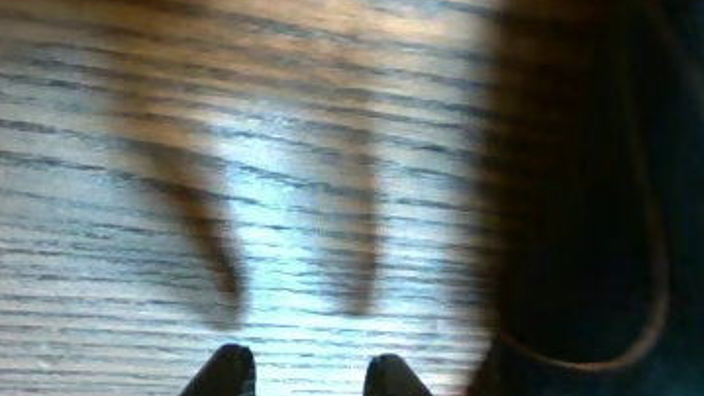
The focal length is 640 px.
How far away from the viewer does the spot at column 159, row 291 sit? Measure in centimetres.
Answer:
~9.4 centimetres
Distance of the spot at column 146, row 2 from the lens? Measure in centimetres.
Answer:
~6.6 centimetres
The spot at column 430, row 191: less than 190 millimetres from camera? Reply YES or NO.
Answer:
YES
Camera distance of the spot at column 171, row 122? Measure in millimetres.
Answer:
~76 millimetres
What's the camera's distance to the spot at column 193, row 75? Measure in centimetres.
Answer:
~7.3 centimetres
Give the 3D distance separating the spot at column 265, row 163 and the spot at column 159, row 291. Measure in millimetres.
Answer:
~28 millimetres
